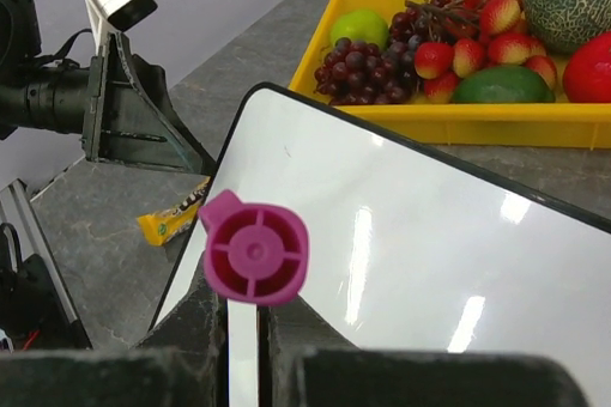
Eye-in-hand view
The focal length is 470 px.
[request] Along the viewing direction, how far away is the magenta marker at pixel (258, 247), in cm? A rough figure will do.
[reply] about 8 cm
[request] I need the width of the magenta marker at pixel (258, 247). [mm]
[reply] about 17 mm
